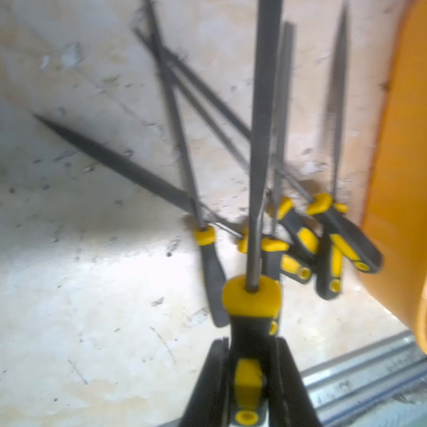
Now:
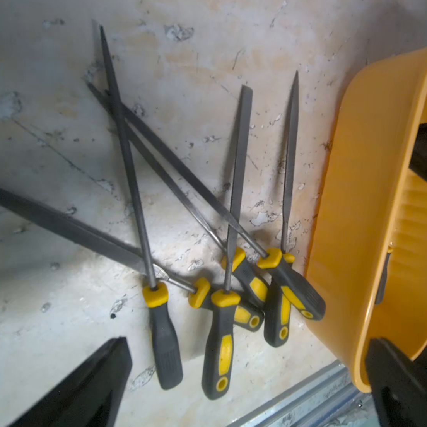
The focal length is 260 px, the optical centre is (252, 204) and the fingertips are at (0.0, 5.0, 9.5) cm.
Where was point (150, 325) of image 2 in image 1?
[202, 267]
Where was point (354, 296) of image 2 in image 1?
[418, 247]
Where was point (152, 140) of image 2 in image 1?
[195, 84]
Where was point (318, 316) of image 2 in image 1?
[375, 268]
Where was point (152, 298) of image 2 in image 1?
[202, 238]
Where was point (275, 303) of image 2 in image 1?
[325, 253]
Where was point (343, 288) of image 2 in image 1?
[406, 242]
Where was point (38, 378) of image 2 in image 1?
[112, 302]
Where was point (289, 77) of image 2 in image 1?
[336, 6]
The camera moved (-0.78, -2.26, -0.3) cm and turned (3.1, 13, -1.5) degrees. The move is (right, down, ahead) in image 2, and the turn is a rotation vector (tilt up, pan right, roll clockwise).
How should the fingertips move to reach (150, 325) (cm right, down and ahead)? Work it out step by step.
In image 1: (202, 267)
Lens distortion: small, but non-square pixels can throw off triangulation
Depth by eye ≈ 15.3 cm
Right of the camera ≈ -6.0 cm
Down from the camera ≈ 6.7 cm
From the fingertips = (right, down, depth) - fingertips = (-6.0, 6.7, 15.3) - (0.0, 5.0, 9.5) = (-6.0, 1.7, 5.8) cm
Between the fingers? no
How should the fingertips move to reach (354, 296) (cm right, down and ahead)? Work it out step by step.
In image 1: (418, 247)
Lens distortion: small, but non-square pixels can throw off triangulation
Depth by eye ≈ 17.5 cm
Right of the camera ≈ 6.9 cm
Down from the camera ≈ 5.8 cm
From the fingertips = (right, down, depth) - fingertips = (6.9, 5.8, 17.5) - (0.0, 5.0, 9.5) = (6.9, 0.8, 8.0) cm
Between the fingers? no
